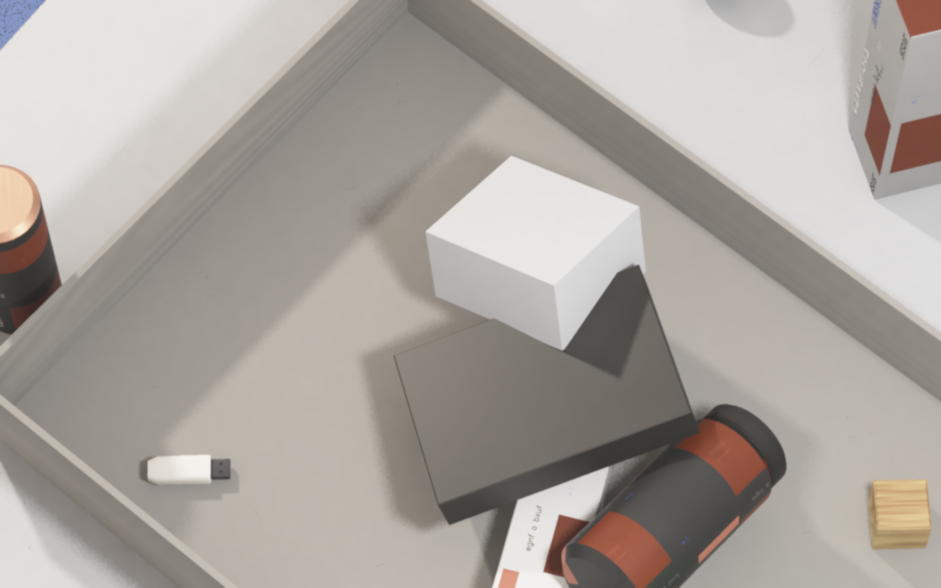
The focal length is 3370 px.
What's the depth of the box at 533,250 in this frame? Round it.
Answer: Roughly 2.0 m.
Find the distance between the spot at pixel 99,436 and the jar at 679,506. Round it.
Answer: Roughly 0.4 m.
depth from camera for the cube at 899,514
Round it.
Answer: Roughly 2.0 m.
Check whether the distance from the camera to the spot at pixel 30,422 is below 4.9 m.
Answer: Yes.
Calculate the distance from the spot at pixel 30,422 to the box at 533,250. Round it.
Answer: Roughly 0.3 m.
